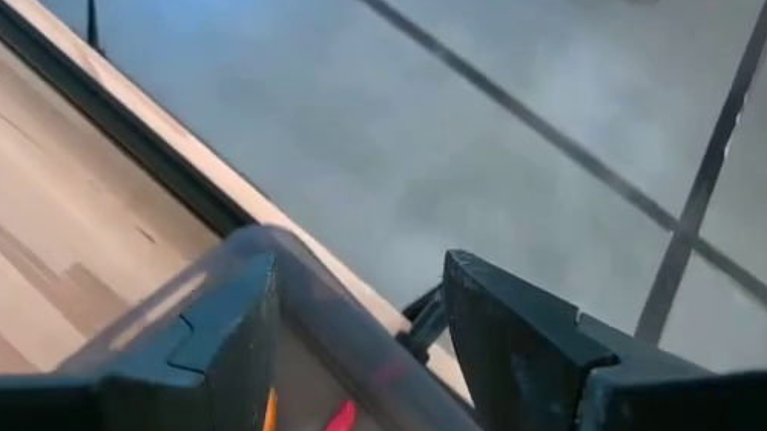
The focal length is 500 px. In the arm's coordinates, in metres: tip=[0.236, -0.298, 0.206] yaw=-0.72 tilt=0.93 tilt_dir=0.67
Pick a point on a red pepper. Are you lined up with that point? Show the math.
Red pepper: pixel (342, 417)
Where the gripper would land if it went straight down: (254, 406)
Offset right in the image: about 0.050 m
Offset up in the image: about -0.005 m
Image right, in the arm's axes = (cos(yaw), sin(yaw)) = (cos(-0.72), sin(-0.72)) = (0.752, -0.659)
Image up, in the arm's axes = (-sin(yaw), cos(yaw)) = (0.659, 0.752)
Move = offset right * image right + offset up * image up = 0.050 * (0.752, -0.659) + (-0.005) * (0.659, 0.752) = (0.034, -0.037) m
New position = tip + move = (0.236, -0.298) + (0.034, -0.037) = (0.270, -0.335) m
Length of the move = sqrt(0.034^2 + (-0.037)^2) = 0.050 m
Lined up (within 0.02 m)? 0.050 >= 0.02, so no
